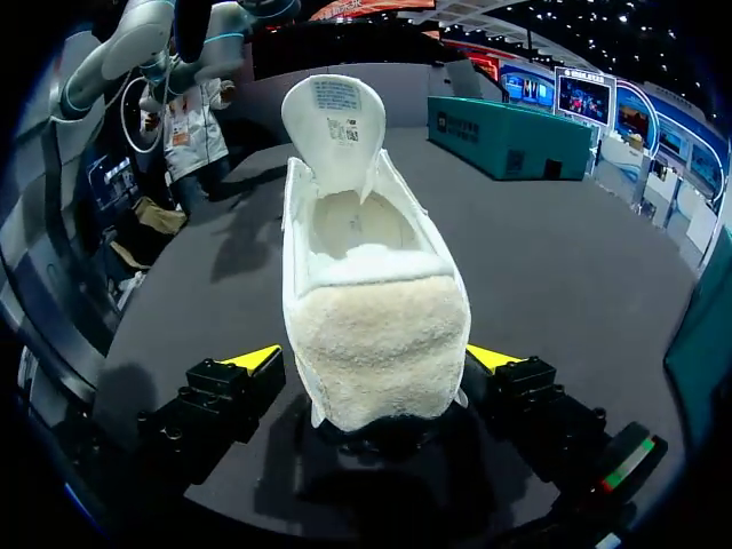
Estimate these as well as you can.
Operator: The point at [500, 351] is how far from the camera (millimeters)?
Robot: about 149 millimeters
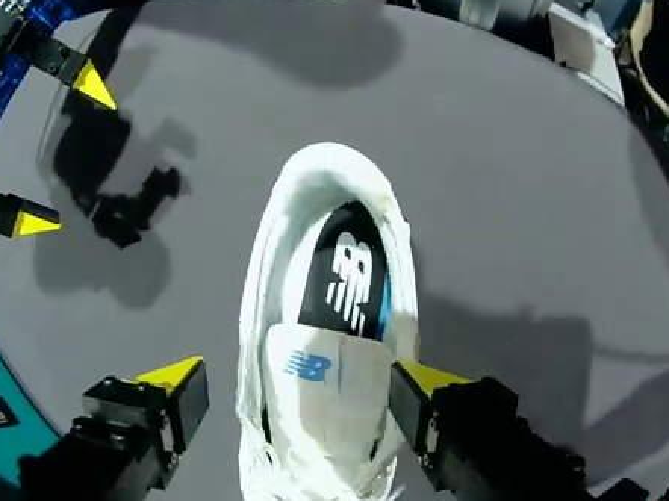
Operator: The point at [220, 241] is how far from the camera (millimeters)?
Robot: about 248 millimeters
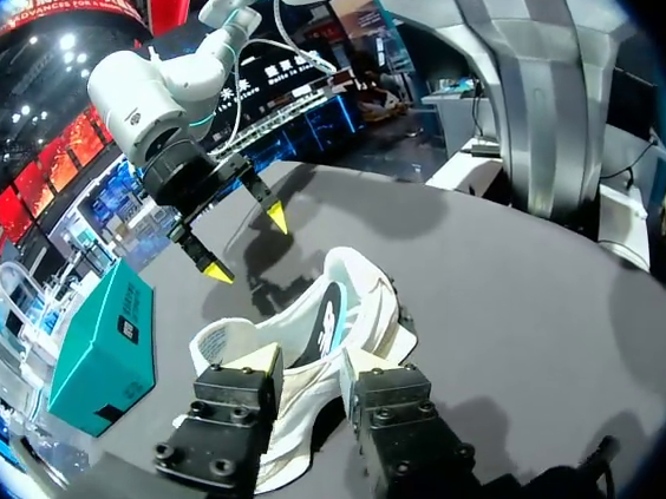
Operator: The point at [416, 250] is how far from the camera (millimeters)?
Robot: about 327 millimeters
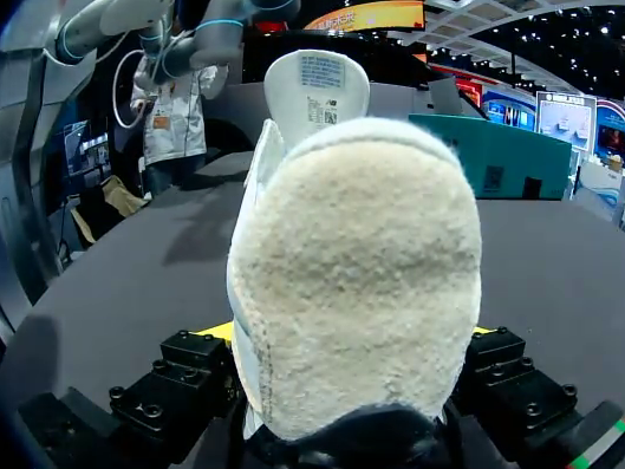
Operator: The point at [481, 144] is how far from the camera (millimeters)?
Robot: about 328 millimeters
